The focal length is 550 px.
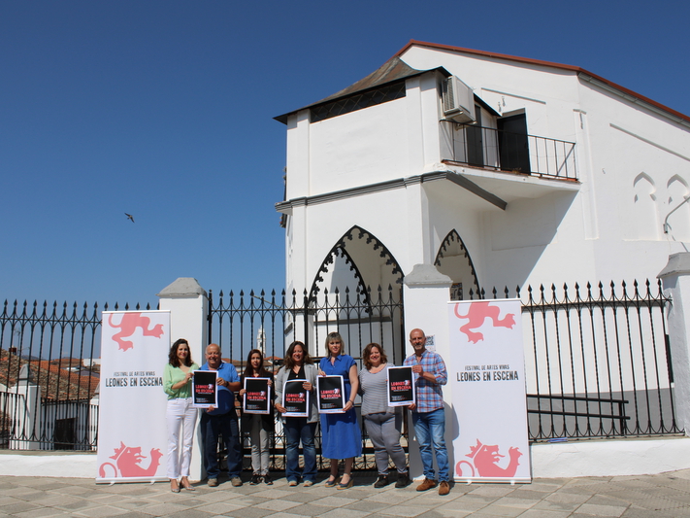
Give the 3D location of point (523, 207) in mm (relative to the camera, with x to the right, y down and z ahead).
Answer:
(4192, -1209, 13002)

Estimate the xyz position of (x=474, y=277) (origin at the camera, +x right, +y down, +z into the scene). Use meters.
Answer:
(2.99, 0.43, 12.80)

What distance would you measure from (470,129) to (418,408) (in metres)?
8.16

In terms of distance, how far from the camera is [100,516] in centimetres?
516

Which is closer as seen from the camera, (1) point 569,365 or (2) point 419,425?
(2) point 419,425

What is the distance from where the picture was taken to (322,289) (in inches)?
522

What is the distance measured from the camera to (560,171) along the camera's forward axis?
1260 cm

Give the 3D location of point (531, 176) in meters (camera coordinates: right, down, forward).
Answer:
(4.01, -1.78, 11.94)

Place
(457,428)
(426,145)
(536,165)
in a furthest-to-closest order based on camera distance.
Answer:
(536,165)
(426,145)
(457,428)

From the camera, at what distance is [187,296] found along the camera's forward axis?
699 centimetres

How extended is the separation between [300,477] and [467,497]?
1924mm

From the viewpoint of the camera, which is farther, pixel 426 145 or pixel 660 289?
pixel 426 145

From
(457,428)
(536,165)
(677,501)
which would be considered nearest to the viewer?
(677,501)

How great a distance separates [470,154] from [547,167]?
187cm

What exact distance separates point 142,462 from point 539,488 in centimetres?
456

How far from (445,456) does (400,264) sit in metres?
4.89

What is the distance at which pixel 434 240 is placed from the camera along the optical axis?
35.6ft

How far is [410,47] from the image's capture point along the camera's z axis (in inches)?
586

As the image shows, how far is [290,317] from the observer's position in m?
13.8

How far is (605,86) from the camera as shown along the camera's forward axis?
13.2 m

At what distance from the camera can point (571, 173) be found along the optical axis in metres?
12.5

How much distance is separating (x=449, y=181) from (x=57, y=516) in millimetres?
8169
